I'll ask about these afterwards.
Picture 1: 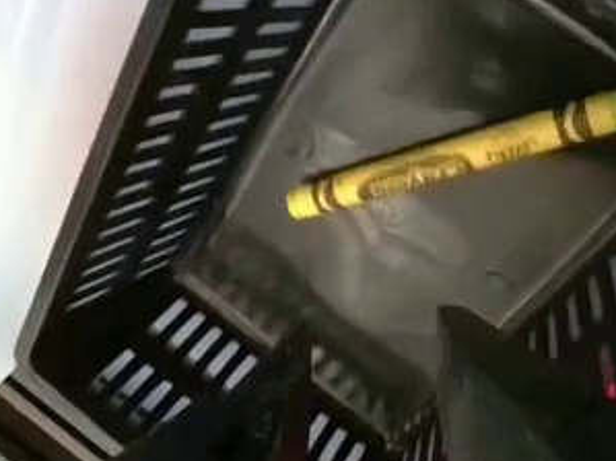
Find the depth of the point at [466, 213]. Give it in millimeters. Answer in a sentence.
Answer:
The camera depth at the point at [466, 213] is 164mm.
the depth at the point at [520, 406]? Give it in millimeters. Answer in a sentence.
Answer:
The distance between the lens and the point at [520, 406] is 73mm.
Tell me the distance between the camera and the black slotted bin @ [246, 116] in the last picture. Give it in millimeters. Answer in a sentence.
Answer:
Measured from the camera, the black slotted bin @ [246, 116] in the last picture is 166mm away.
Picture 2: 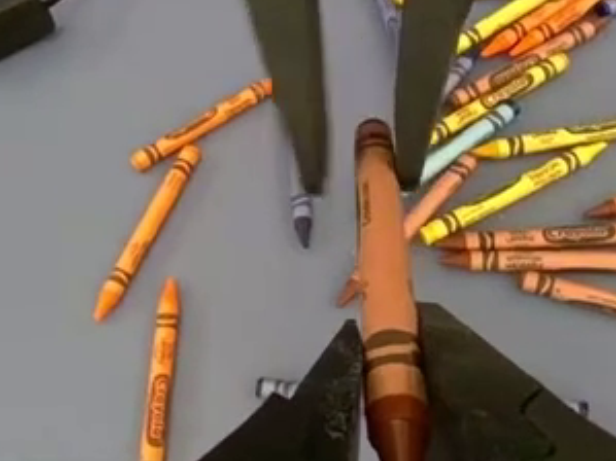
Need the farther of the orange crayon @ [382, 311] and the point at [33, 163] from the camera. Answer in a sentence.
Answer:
Measured from the camera, the farther of the orange crayon @ [382, 311] and the point at [33, 163] is the point at [33, 163].
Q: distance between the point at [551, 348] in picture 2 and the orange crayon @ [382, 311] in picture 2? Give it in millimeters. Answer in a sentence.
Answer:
As the crow flies, the point at [551, 348] in picture 2 to the orange crayon @ [382, 311] in picture 2 is 186mm.
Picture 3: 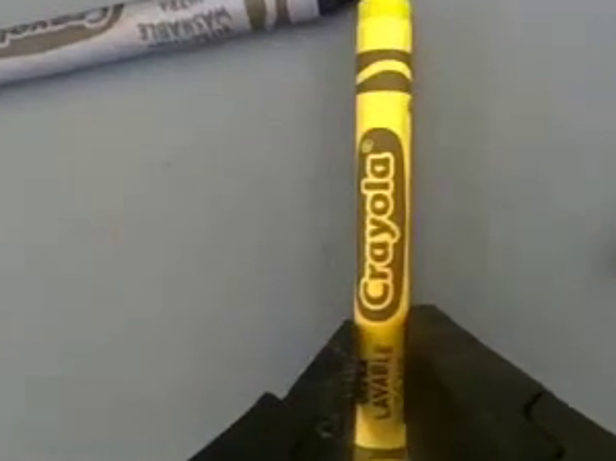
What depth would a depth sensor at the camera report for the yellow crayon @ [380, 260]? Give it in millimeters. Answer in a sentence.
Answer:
From the lens, the yellow crayon @ [380, 260] is about 93mm away.
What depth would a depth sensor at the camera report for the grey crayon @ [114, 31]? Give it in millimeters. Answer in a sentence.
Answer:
The camera's distance to the grey crayon @ [114, 31] comes out to 100mm.
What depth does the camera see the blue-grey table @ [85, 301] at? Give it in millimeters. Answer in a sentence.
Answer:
The z-distance from the camera to the blue-grey table @ [85, 301] is 105mm.
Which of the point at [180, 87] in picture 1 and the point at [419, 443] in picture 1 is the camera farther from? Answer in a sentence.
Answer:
When the point at [180, 87] in picture 1 and the point at [419, 443] in picture 1 are compared by camera distance, the farther is the point at [419, 443] in picture 1.
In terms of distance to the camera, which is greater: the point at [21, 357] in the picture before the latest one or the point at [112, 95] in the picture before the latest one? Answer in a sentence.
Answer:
Of the point at [21, 357] in the picture before the latest one and the point at [112, 95] in the picture before the latest one, the one farther from the camera is the point at [112, 95] in the picture before the latest one.
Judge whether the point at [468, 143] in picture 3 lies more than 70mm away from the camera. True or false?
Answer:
True.
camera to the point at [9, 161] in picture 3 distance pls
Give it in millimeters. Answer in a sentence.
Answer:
The distance from the camera to the point at [9, 161] in picture 3 is 105mm.
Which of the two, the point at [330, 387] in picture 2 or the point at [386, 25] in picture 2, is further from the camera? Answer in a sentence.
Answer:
Seen from the camera, of the point at [330, 387] in picture 2 and the point at [386, 25] in picture 2 the further one is the point at [386, 25] in picture 2.
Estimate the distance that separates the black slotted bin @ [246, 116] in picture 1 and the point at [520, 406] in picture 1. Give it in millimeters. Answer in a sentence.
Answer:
The Euclidean distance from the black slotted bin @ [246, 116] in picture 1 to the point at [520, 406] in picture 1 measures 111mm.
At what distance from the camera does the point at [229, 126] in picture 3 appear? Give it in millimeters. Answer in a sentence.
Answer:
The distance between the lens and the point at [229, 126] in picture 3 is 102mm.
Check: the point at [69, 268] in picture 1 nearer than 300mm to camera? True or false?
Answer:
True.
